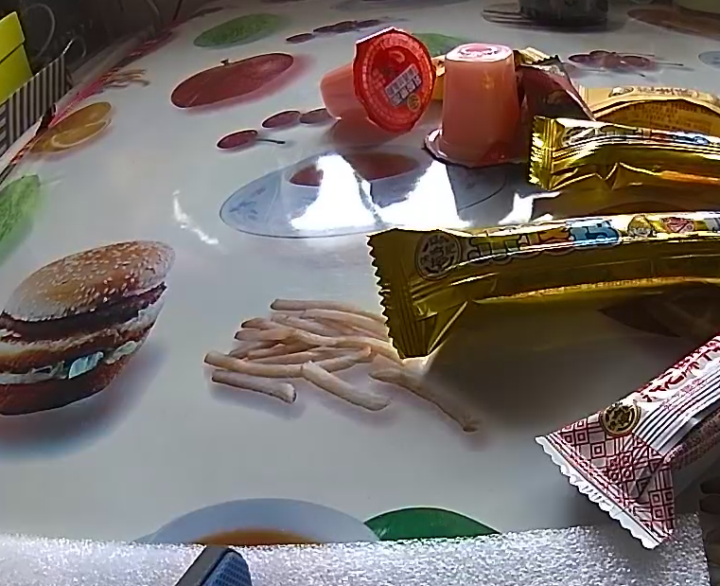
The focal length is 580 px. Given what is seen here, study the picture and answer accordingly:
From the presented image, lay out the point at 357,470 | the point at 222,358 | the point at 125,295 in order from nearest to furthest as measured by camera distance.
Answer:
the point at 357,470 → the point at 222,358 → the point at 125,295

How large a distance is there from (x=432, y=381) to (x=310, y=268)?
64mm

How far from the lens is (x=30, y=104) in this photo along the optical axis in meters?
0.45

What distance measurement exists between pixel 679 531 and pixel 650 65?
28.6 centimetres

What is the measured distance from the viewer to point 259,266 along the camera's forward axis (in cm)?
19.9

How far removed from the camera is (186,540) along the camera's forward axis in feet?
0.42

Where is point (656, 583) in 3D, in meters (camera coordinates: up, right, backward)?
(-0.057, 0.057, -0.093)

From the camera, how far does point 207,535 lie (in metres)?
0.13

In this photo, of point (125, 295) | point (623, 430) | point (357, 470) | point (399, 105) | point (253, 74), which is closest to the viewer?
point (623, 430)

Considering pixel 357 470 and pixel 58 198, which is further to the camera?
pixel 58 198

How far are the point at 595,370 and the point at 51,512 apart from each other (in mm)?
156

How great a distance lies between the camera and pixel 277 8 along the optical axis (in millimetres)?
513

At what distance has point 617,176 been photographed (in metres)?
0.18

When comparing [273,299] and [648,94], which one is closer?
[273,299]

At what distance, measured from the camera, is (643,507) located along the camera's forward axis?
3.98 inches

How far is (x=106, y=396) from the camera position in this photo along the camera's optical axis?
169mm

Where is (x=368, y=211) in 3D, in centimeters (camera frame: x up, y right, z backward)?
(2.9, 0.3, -21.0)

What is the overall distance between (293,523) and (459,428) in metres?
0.05

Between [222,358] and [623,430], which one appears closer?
[623,430]

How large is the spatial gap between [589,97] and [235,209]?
0.16m

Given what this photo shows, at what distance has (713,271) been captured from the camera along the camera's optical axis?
13.8 cm

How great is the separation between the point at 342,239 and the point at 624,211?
0.321 feet

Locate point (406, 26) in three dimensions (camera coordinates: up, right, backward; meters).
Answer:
(0.192, 0.024, -0.387)
